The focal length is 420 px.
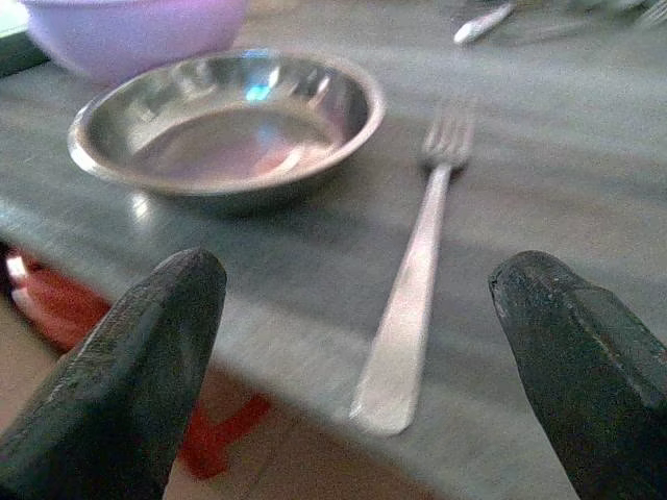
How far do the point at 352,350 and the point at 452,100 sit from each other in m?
0.175

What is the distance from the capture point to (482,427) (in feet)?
0.371

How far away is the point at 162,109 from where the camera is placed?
228 mm

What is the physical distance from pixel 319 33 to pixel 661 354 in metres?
0.339

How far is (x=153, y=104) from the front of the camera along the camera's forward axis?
0.228m

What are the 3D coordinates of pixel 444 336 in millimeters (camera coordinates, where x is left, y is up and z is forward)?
(-35, -30, 134)

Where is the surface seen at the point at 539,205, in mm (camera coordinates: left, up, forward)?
(-87, 16, 178)

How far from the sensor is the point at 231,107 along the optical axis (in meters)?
0.234

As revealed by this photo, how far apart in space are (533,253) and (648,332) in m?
0.031

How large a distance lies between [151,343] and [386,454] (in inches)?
3.11

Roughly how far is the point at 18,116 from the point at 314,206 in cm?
20.4

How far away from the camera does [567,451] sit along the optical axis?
0.241ft

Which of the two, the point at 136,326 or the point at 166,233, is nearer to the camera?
the point at 136,326

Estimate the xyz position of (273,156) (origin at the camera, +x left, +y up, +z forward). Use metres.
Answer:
(0.029, 0.042, 0.204)

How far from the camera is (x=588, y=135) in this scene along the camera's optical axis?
216 millimetres

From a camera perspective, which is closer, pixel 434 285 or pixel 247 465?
pixel 434 285

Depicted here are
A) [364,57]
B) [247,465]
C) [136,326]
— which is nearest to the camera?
[136,326]

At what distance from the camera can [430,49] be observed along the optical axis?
306 mm

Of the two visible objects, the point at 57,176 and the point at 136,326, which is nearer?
the point at 136,326

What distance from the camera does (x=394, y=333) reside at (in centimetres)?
13.5

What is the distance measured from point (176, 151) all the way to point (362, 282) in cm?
12.4

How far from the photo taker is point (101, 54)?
0.246 meters

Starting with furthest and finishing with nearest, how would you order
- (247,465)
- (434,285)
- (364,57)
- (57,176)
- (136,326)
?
1. (247,465)
2. (364,57)
3. (57,176)
4. (434,285)
5. (136,326)
